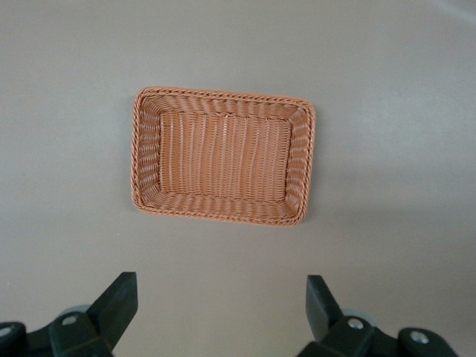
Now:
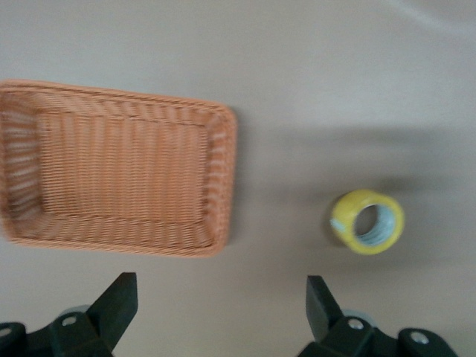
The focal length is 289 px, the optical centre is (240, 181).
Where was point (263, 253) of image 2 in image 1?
[335, 230]
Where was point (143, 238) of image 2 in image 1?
[236, 211]
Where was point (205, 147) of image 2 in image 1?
[286, 137]
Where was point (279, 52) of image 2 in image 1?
[348, 57]
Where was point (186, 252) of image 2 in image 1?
[272, 222]
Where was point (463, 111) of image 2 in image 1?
out of view
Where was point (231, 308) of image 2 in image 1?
[306, 280]
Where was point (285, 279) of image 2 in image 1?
[355, 255]
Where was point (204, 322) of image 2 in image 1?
[282, 291]
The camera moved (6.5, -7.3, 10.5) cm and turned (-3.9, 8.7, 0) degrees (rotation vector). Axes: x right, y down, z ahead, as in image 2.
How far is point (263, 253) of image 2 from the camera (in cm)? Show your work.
Same point in image 1: (335, 230)
Lens distortion: small
With the camera's turn undone = (335, 230) rotated by (3.9, -8.7, 0) degrees = (288, 209)
Disparity in y = 209 − 253 = -44 px
Pixels from centre = 209 − 181 = 28 px
Depth = (focal length × move down − pixels from centre × move ahead) / disparity = (289 × (-7.3) − 28 × 10.5) / (-44) = (-2109.7 − 294) / (-44) = -2403.7 / (-44) = 54.6 cm
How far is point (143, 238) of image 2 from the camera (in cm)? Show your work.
Same point in image 1: (236, 211)
Lens distortion: small
With the camera's turn undone = (236, 211) rotated by (3.9, -8.7, 0) degrees = (192, 191)
Disparity in x = 192 − 143 = 49 px
Pixels from centre = 192 − 240 = -48 px
Depth = (focal length × move right − pixels from centre × move ahead) / disparity = (289 × 6.5 − (-48) × 10.5) / 49 = (1878.5 − (-504)) / 49 = 2382.5 / 49 = 48.6 cm
